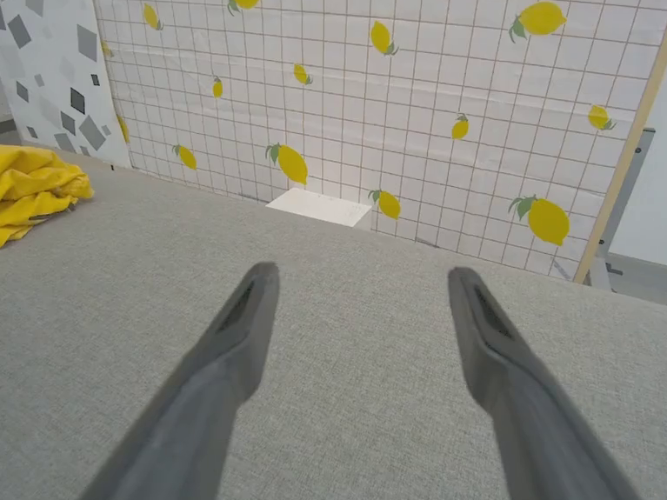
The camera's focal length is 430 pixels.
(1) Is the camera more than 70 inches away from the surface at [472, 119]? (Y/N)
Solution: N.
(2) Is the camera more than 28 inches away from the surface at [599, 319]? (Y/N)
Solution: N.
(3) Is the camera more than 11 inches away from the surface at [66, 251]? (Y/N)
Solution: Y.
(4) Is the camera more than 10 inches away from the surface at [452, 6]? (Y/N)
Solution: Y.
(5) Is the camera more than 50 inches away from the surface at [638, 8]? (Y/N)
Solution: N.
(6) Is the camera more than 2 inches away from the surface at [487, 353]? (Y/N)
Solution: Y.
